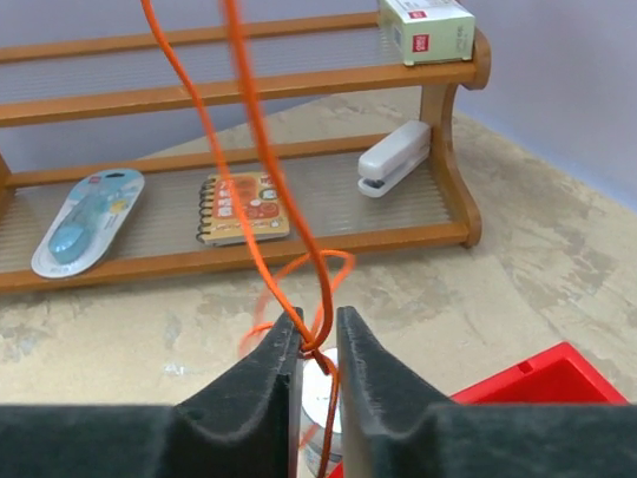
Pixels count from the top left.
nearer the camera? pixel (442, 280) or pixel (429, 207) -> Pixel (442, 280).
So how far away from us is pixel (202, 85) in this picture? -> Approximately 40.3 cm.
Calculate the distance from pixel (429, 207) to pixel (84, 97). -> Approximately 32.7 cm.
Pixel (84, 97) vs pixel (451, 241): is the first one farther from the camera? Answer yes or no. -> No.
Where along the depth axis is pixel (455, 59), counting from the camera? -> Approximately 40.5 cm.
